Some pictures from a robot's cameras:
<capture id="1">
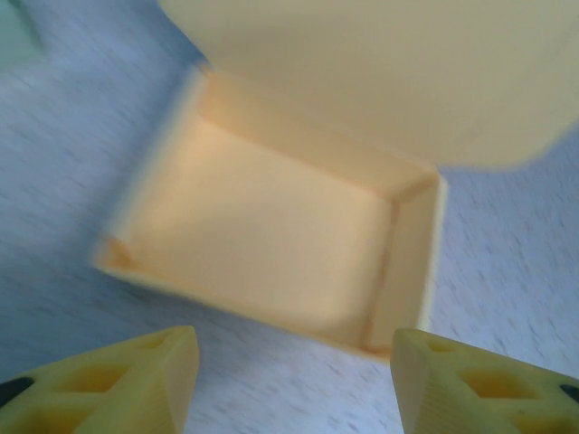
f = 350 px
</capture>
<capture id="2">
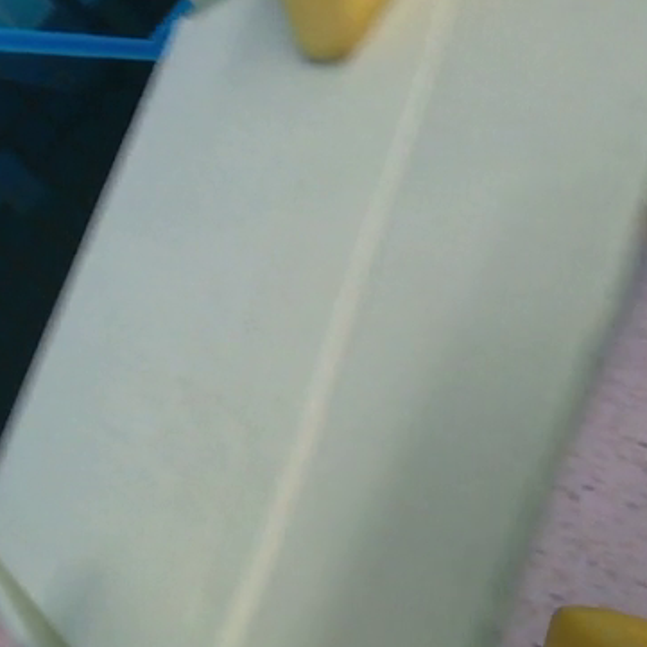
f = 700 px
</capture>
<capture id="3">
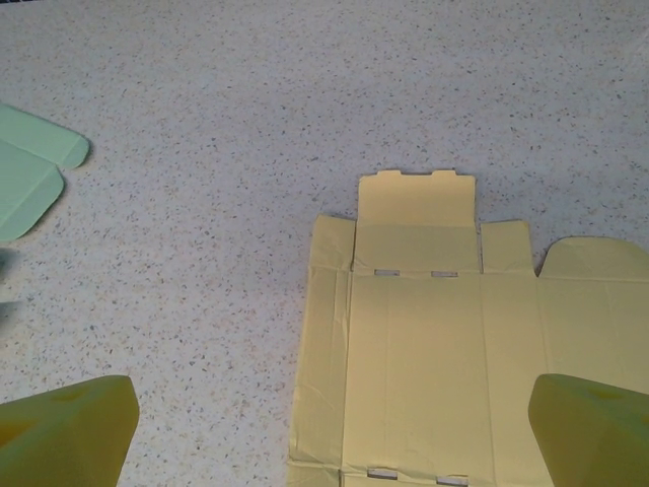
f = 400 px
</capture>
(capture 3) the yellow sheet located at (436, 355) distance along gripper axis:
157 mm
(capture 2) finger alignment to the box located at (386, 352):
16 mm to the right, 38 mm up
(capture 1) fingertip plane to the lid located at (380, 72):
108 mm
